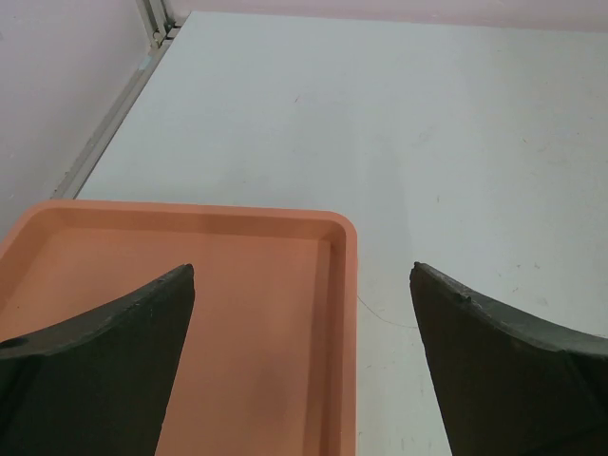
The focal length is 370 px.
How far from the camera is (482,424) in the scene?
0.09 metres

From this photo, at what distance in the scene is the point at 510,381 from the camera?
7.8 centimetres

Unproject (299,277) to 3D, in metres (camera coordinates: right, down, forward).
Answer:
(-0.005, 0.031, 0.244)

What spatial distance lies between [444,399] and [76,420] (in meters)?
0.10

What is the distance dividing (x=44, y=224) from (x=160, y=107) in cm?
17.2

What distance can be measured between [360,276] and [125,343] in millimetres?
188

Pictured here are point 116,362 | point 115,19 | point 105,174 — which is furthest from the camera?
point 115,19

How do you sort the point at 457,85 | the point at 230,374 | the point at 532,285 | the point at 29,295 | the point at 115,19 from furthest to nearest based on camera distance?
the point at 115,19 > the point at 457,85 > the point at 532,285 > the point at 29,295 > the point at 230,374

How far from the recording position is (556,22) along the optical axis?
45.2 cm

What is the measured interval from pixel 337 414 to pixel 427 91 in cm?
32.8

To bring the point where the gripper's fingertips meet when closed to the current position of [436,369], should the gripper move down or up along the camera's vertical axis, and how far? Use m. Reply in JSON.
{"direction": "down", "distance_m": 0.028}

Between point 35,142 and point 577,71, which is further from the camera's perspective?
point 577,71

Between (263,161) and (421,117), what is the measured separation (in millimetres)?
161

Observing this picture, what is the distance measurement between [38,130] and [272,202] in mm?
232

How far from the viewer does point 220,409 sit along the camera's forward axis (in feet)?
0.65

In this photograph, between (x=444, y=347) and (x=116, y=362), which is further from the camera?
(x=444, y=347)

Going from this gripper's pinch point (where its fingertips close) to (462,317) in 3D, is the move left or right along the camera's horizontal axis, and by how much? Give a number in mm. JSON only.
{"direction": "right", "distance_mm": 45}

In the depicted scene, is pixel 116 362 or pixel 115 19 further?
pixel 115 19

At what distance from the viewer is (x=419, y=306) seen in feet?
0.46

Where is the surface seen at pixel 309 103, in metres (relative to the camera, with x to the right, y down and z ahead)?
(0.002, -0.129, 0.373)

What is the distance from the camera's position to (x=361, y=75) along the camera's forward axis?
0.40 m

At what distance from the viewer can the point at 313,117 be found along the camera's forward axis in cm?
36.0

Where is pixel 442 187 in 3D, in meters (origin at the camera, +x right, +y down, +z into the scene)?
(0.112, -0.036, 0.308)

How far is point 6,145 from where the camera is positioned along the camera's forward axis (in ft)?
1.01

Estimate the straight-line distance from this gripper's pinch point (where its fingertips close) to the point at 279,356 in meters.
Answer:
0.09

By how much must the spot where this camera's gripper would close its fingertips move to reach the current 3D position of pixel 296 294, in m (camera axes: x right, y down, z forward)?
(-0.005, 0.023, 0.088)

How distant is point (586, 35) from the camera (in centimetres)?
44.6
